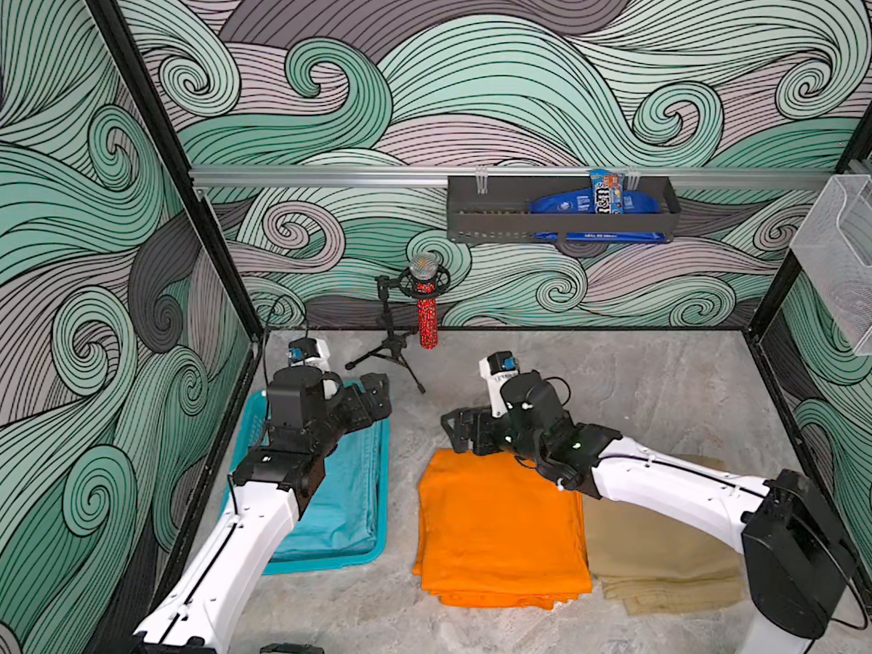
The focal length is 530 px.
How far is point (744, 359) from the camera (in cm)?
119.1
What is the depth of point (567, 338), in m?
1.229
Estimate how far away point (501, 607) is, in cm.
83.4
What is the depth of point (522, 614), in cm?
83.3
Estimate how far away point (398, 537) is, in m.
0.918
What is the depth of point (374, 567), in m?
0.879
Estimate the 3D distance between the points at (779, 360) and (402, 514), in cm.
89.9
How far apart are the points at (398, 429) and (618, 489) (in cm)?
57.4
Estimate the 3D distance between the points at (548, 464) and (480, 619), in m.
0.338
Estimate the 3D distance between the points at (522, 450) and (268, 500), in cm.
31.9
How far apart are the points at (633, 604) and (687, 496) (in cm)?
38.4
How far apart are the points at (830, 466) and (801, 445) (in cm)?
7.4
